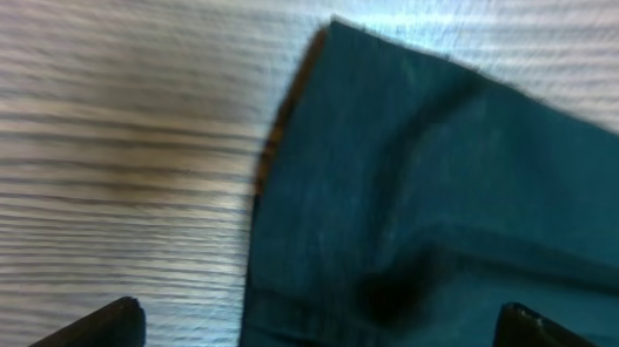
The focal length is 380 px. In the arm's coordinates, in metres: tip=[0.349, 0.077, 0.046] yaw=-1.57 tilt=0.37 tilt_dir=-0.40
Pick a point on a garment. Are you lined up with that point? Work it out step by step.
Garment: at (457, 203)
Where the gripper would land: (297, 256)
Offset right in the image ≈ 0.064 m
Offset up in the image ≈ 0.020 m
Image right, in the arm's axes = (cos(yaw), sin(yaw)) = (cos(-1.57), sin(-1.57)) = (0.001, -1.000)
Image up, in the arm's axes = (-sin(yaw), cos(yaw)) = (1.000, 0.001)
Move = offset right × image right + offset up × image up = 0.064 × (0.001, -1.000) + 0.020 × (1.000, 0.001) = (0.020, -0.064) m
Target = tip + move = (0.349, 0.077) + (0.020, -0.064) = (0.369, 0.013) m
Distance to move = √(0.020² + (-0.064)²) = 0.067 m
Lined up (within 0.02 m)? 0.067 ≥ 0.02, so no
